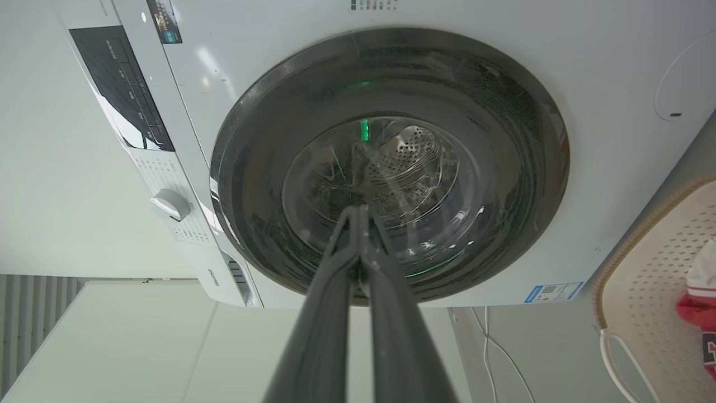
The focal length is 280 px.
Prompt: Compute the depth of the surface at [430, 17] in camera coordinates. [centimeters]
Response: Approx. 28.1 cm.

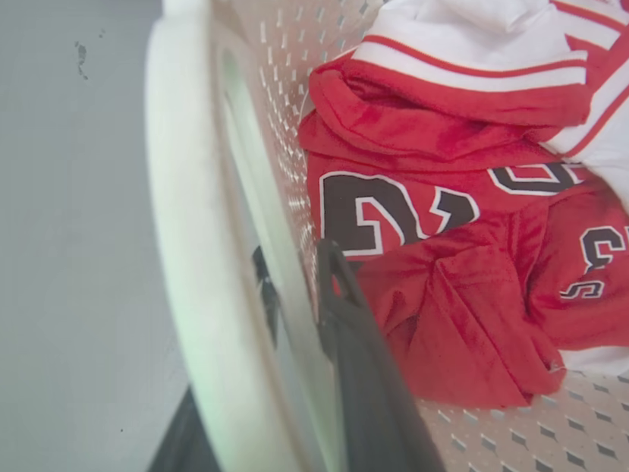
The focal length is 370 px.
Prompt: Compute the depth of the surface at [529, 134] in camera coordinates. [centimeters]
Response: Approx. 20.7 cm.

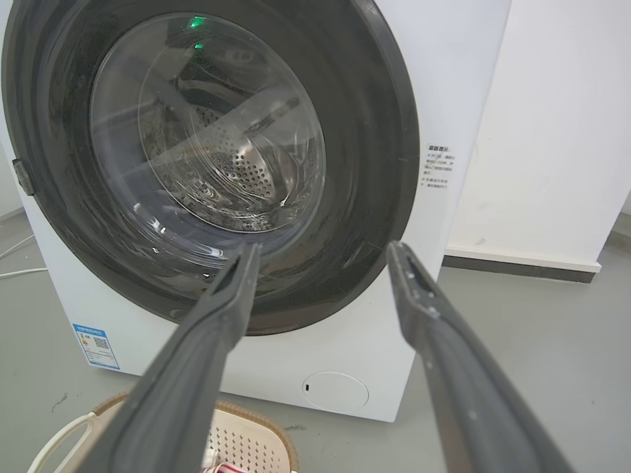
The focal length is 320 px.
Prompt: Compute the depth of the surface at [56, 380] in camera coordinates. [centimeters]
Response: Approx. 65.8 cm.

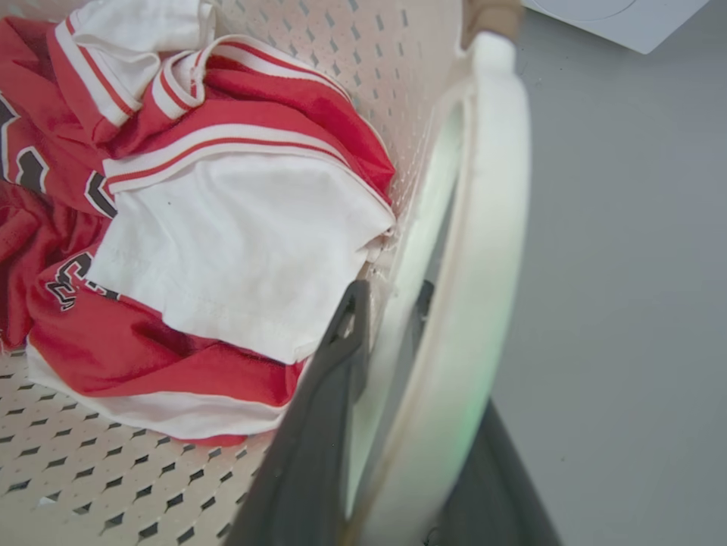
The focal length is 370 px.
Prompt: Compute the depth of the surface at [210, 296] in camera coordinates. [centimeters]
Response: Approx. 20.3 cm.

